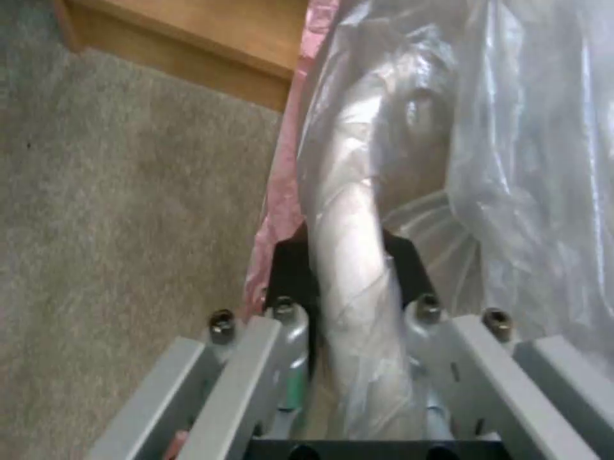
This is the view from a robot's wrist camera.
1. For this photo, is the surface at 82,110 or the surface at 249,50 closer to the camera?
surface at 249,50
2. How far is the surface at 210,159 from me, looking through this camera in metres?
0.559
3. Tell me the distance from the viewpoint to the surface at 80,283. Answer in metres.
0.501
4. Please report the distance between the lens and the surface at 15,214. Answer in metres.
0.474
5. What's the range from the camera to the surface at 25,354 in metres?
0.438
